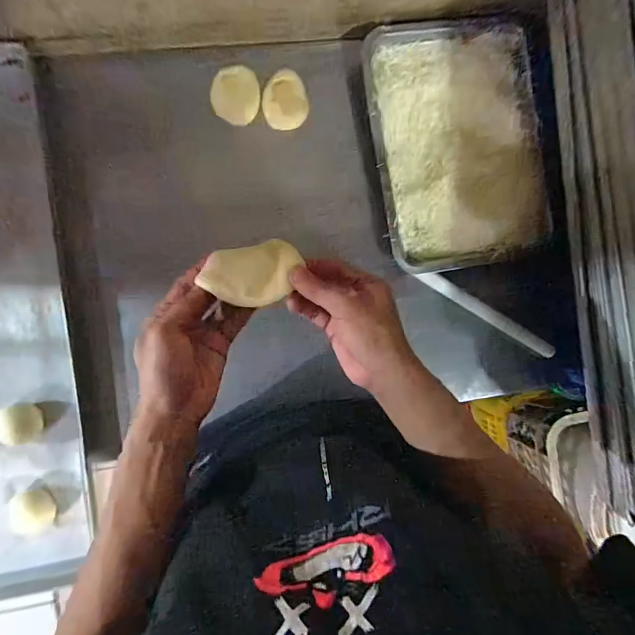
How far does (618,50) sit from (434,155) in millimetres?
224

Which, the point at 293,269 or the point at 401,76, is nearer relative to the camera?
the point at 293,269

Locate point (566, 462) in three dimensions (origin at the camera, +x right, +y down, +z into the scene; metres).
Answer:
(0.449, 0.261, 0.747)

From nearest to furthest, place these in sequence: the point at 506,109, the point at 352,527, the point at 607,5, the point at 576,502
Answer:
the point at 352,527
the point at 607,5
the point at 506,109
the point at 576,502

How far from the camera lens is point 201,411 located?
356 millimetres

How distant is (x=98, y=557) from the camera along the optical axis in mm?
326

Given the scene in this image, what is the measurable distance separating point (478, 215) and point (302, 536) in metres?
0.51

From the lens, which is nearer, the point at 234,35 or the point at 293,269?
the point at 293,269

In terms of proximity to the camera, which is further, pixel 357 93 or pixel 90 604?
pixel 357 93

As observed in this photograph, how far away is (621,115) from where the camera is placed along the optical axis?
451 mm

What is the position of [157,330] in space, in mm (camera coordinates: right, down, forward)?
(-128, 11, 331)

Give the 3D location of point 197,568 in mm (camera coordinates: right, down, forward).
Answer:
(-86, 180, 297)

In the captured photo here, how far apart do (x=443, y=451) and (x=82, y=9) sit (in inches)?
25.39

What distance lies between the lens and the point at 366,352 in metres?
0.35

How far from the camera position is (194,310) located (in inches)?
14.06

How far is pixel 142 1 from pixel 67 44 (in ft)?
0.42

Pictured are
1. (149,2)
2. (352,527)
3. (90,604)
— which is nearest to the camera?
(352,527)

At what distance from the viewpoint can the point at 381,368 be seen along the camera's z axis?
35.1cm

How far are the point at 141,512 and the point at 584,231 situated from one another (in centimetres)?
57.5

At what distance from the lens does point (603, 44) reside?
0.46 metres

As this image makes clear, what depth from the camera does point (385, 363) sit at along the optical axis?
34.9 centimetres

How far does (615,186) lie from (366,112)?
1.056 ft

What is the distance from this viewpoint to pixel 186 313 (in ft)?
1.15
